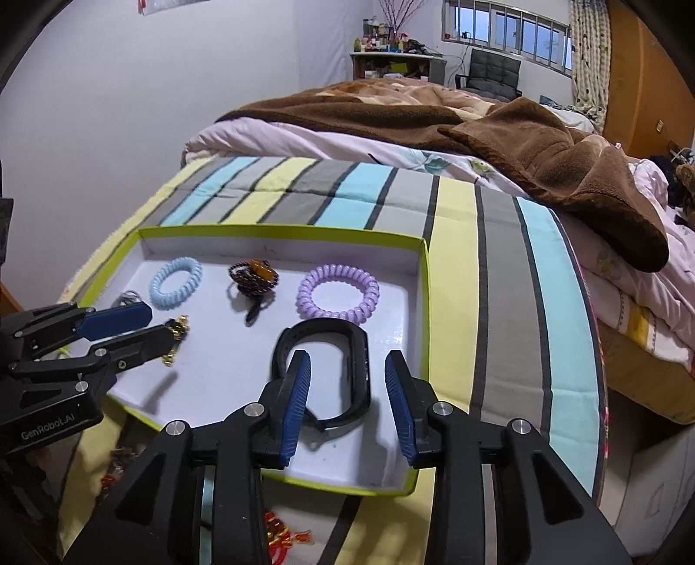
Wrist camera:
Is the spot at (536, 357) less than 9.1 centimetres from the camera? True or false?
False

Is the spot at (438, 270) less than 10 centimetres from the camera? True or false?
False

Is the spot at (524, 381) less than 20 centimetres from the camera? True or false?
True

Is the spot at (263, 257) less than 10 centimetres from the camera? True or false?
False

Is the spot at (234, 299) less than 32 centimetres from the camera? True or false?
True

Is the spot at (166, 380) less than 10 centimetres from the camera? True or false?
False

